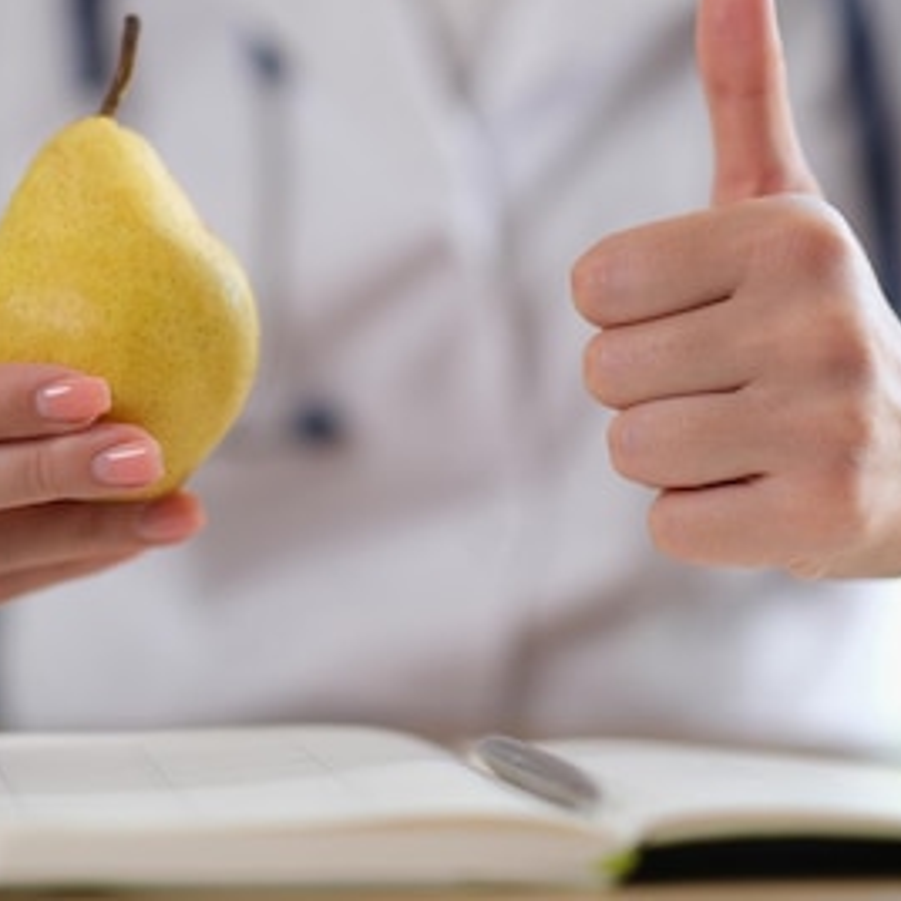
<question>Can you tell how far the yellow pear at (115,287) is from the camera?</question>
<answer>74.9 centimetres</answer>
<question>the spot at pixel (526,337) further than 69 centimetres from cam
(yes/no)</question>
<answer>yes</answer>
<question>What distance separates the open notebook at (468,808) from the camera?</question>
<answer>64.9 centimetres</answer>
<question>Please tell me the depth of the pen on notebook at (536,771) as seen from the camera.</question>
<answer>72.5 centimetres</answer>
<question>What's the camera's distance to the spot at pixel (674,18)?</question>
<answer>111.5 centimetres</answer>
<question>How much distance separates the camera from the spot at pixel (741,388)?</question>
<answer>75.0 centimetres</answer>
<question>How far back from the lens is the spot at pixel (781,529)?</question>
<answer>75.1 centimetres</answer>
